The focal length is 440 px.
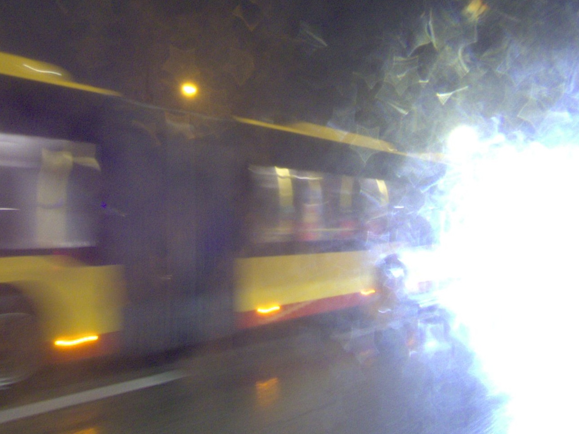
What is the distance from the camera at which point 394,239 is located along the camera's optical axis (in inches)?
305

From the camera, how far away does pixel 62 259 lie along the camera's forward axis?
3900 mm

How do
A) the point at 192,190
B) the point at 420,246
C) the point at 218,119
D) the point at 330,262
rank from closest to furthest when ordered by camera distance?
the point at 192,190
the point at 218,119
the point at 330,262
the point at 420,246

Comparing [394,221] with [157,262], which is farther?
[394,221]

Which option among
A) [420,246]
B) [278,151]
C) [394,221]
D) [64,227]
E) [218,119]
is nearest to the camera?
[64,227]

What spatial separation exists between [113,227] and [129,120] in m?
1.09

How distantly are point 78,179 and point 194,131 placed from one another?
146 centimetres

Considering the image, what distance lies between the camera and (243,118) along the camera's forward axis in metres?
5.47

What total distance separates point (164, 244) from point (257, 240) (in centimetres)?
217

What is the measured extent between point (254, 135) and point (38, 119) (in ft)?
8.27

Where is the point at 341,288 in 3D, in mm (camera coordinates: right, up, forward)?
(772, -1029, 6766)

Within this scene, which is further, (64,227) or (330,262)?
(330,262)

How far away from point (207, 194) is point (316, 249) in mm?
1916

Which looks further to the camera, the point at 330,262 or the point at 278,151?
the point at 330,262

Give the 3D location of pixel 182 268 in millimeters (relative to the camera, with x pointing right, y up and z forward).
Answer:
(-1180, -550, 4816)

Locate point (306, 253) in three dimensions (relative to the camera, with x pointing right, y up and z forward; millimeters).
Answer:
(234, -486, 6223)

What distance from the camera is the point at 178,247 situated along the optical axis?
4.77 metres

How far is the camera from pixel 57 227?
3874mm

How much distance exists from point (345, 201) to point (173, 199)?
9.94ft

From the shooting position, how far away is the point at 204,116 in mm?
5123

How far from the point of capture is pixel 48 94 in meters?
3.84

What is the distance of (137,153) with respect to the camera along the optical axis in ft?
14.7

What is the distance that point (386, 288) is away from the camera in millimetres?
8074
